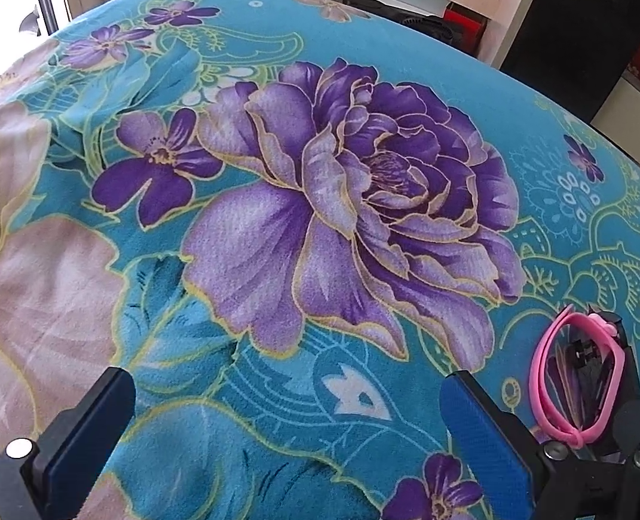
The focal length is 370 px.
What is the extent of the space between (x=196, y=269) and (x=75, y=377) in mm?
68

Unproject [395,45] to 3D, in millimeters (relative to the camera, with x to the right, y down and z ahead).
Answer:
(68, -181, 270)

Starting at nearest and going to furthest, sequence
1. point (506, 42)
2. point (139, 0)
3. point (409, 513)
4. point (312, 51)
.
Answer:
point (409, 513)
point (312, 51)
point (139, 0)
point (506, 42)

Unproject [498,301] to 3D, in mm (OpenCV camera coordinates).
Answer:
(89, 20, 165)

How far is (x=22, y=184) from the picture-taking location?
143 mm

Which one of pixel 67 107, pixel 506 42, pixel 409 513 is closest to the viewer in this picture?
pixel 409 513

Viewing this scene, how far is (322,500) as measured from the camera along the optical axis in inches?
4.34

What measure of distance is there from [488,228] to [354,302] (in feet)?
0.303

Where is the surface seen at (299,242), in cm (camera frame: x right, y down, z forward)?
(-0.9, -0.8, 16.2)

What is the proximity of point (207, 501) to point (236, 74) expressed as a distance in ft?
0.770

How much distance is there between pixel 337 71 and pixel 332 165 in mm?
95

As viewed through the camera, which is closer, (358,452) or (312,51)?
(358,452)

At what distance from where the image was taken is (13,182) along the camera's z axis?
5.58 inches

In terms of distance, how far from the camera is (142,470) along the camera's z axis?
0.339ft

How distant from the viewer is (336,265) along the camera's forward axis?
0.524 feet

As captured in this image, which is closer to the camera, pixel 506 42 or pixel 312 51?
pixel 312 51

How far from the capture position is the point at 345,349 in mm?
142

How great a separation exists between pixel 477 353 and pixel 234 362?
0.344ft

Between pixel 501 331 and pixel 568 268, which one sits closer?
pixel 501 331

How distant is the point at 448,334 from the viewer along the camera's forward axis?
15.3 cm

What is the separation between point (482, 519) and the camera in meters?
0.113

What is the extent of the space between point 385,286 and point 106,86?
21.2cm

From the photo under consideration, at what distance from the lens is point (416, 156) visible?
0.667 ft
